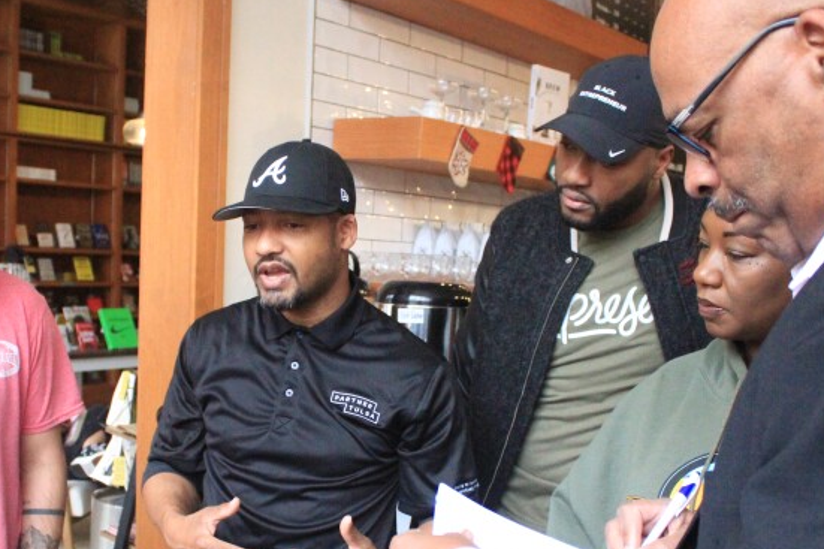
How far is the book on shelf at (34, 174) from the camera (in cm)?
857.0
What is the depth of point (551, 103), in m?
4.24
